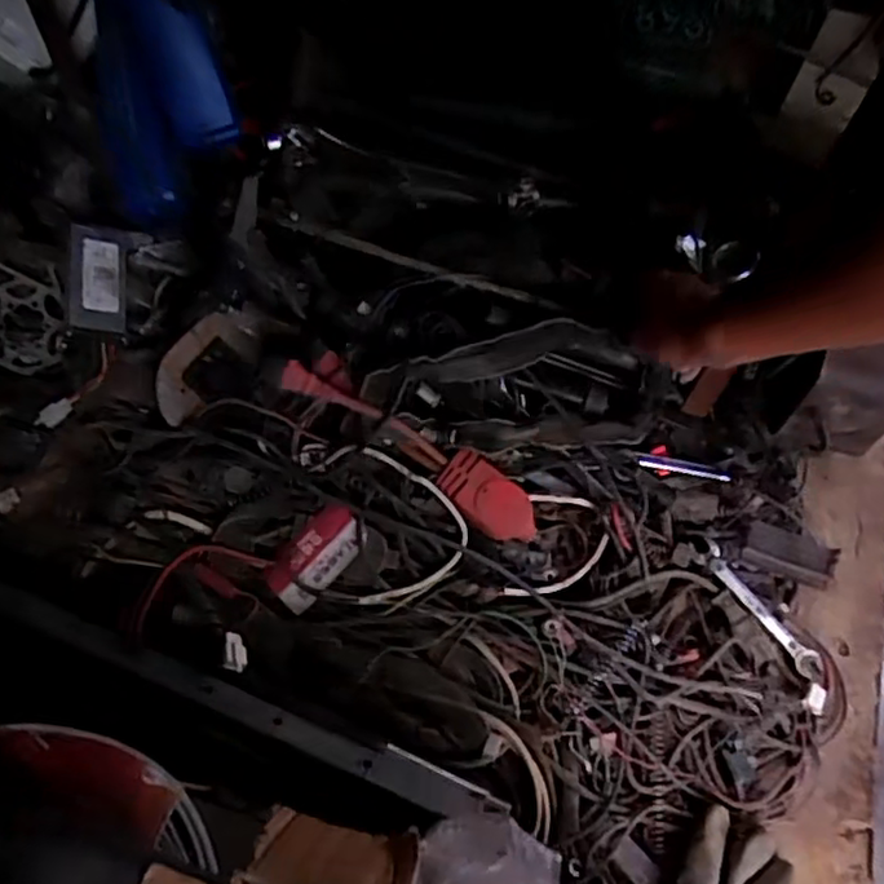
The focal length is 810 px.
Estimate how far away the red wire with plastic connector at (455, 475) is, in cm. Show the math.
Edge pixels: (288, 360), (536, 537)
Actual span across the view ≈ 25.5 cm
Span in the image = √((536 - 288)² + (537 - 360)²) = 305 px
Distance from the camera = focal length × actual span / span in the image = 810 × 25.5 / 305 = 67.7 cm
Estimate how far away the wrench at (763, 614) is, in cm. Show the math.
Edge pixels: (707, 557), (823, 680)
Actual span across the view ≈ 15.0 cm
Span in the image = √((823 - 707)² + (680 - 557)²) = 169 px
Distance from the camera = focal length × actual span / span in the image = 810 × 15.0 / 169 = 71.9 cm
